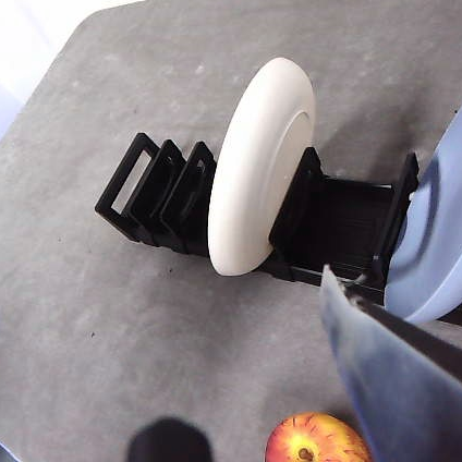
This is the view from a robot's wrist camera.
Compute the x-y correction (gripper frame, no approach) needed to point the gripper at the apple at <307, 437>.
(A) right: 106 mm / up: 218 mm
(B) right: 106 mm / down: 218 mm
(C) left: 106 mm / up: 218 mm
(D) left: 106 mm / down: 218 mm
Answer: B
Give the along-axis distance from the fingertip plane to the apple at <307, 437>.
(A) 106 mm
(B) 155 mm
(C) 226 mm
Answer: B
